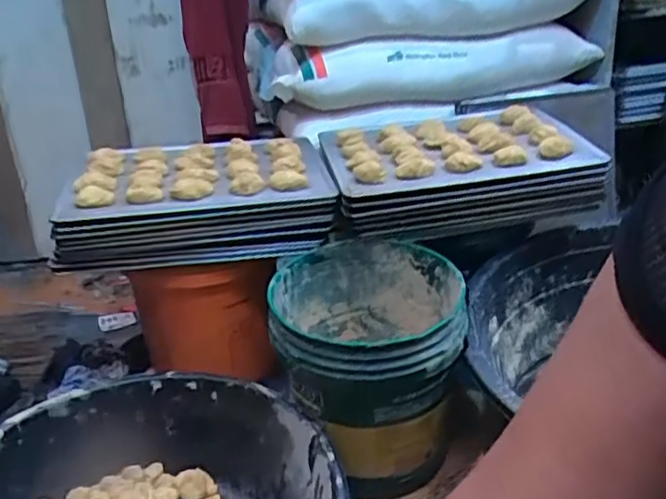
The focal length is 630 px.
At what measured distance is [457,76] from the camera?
4.181 ft

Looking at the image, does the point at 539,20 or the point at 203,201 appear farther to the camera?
the point at 539,20

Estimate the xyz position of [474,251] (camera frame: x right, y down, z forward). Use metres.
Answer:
(0.244, 0.004, 1.090)

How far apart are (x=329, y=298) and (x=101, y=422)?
0.415 metres

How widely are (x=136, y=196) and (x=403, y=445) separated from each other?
56.4 cm

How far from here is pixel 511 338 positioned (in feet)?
3.628

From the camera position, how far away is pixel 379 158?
1057 millimetres

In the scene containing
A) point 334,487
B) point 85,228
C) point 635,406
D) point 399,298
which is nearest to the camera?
point 635,406

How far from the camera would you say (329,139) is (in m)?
1.194

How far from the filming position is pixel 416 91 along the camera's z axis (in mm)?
1249

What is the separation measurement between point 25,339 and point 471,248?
0.976m

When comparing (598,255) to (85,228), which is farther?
(598,255)

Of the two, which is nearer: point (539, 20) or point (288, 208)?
point (288, 208)

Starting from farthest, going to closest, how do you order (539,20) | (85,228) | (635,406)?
(539,20)
(85,228)
(635,406)

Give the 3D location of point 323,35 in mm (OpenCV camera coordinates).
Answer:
(-17, -376, 1106)

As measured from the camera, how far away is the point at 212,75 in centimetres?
124.2

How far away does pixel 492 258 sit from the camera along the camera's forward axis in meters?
1.076

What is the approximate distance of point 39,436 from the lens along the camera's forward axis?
3.144ft

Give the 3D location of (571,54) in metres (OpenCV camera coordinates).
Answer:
(0.501, -0.412, 1.324)

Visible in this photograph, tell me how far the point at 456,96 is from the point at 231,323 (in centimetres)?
64.0

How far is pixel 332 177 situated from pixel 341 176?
0.64 inches

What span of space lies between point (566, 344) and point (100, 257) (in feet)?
2.817

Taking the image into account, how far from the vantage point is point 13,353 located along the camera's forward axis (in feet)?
4.322
